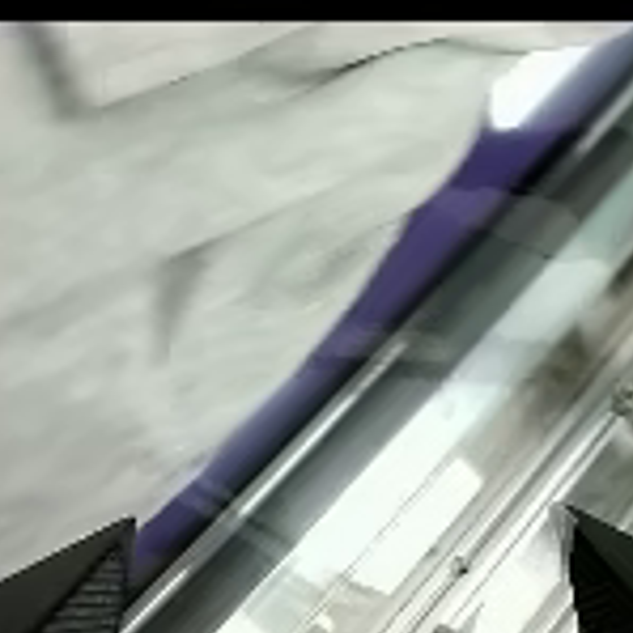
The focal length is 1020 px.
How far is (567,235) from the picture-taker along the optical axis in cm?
49.3

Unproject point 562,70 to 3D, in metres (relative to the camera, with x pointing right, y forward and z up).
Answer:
(0.112, 0.471, 0.112)

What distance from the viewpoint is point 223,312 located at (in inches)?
13.61

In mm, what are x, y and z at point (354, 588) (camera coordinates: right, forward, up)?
(17, 446, -121)

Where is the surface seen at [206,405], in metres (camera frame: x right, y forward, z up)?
(-0.038, 0.354, -0.031)

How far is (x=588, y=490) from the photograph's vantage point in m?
0.55

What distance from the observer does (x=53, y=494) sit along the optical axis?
31.4 centimetres

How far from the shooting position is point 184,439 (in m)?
0.35

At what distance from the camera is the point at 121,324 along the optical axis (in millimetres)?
315

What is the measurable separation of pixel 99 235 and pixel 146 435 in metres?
0.07

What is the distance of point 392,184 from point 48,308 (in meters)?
0.15

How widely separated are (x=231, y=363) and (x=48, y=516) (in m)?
0.08

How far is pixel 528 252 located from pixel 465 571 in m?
0.16

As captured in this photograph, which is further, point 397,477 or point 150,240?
point 397,477

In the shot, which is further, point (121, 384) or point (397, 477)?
point (397, 477)

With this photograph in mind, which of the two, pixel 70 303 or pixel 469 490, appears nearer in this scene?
pixel 70 303

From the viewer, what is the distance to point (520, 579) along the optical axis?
1.731 feet

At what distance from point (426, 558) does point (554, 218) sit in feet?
0.57

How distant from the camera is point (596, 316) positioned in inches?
20.78

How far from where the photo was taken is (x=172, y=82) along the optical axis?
1.004ft

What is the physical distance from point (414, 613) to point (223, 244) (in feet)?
0.77
